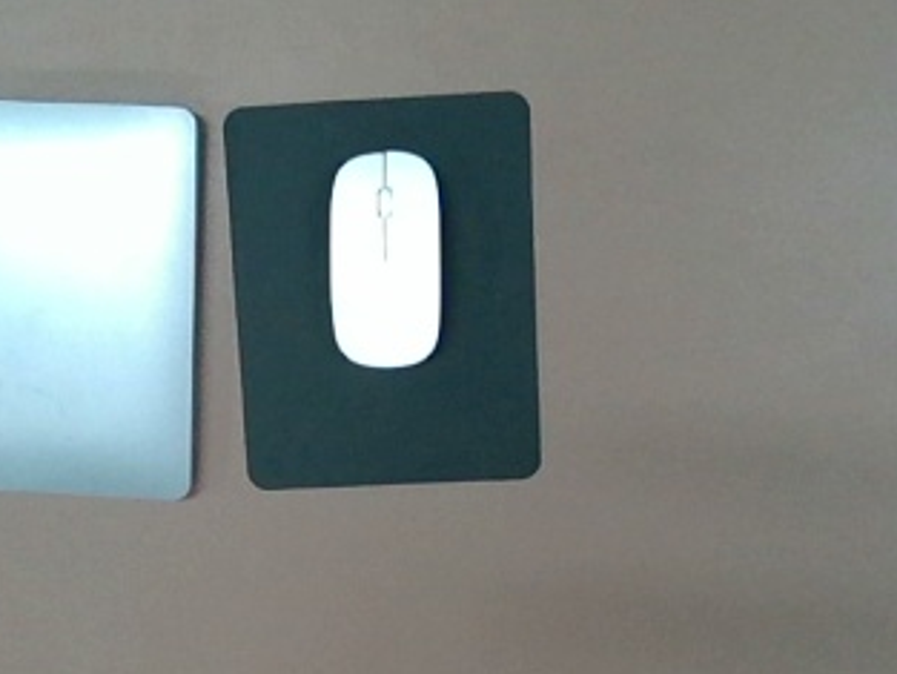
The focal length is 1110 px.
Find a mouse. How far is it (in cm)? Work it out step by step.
Location: (382, 199)
Edges: (385, 150), (385, 368)
Apparent span = 368 - 150 = 218 px
Actual span ≈ 11.5 cm
Distance from the camera = focal length × actual span / apparent span = 1110 × 11.5 / 218 = 58.6 cm
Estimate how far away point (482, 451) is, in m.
0.620
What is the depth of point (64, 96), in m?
0.594
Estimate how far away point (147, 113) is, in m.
0.586
